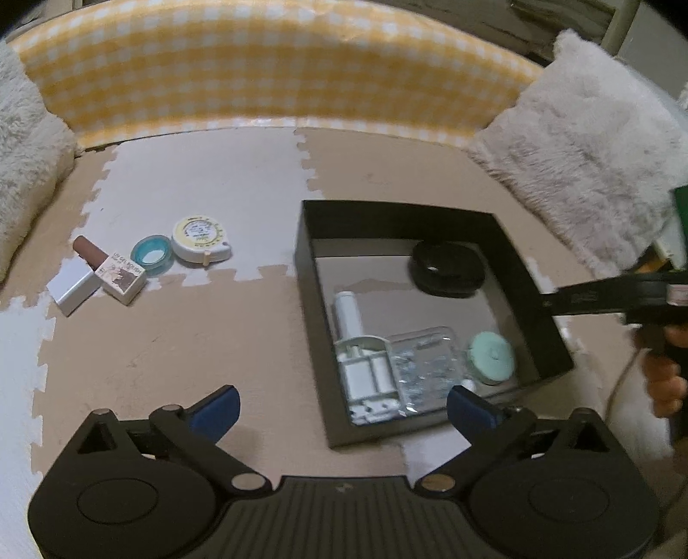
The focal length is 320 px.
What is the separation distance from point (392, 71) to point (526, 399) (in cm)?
46.1

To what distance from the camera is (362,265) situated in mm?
306

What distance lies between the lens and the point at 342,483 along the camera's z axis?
6.1 cm

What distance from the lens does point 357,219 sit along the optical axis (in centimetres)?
27.3

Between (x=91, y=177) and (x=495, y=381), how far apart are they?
0.54 meters

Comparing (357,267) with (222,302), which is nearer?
(222,302)

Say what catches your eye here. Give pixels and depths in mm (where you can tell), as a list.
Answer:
- tape measure [199,239]: 260 mm
- teal tape roll [151,255]: 262 mm
- mint round case [492,357]: 264 mm
- gel polish box [122,277]: 223 mm
- white box [72,285]: 206 mm
- clear tray [423,366]

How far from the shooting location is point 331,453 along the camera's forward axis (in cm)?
21.1

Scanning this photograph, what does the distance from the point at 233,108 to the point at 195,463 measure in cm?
49.2

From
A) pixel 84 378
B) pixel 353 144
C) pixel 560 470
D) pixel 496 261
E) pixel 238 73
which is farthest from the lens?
pixel 353 144

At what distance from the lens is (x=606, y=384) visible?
0.30m

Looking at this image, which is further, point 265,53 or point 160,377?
point 265,53

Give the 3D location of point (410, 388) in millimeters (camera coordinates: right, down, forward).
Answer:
(53, 59, 244)

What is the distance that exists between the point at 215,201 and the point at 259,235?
0.251 feet

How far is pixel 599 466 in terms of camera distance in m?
0.05

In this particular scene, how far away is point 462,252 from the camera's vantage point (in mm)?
304

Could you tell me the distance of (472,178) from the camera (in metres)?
0.47

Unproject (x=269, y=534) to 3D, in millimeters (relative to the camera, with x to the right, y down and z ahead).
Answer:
(-13, 39, 45)
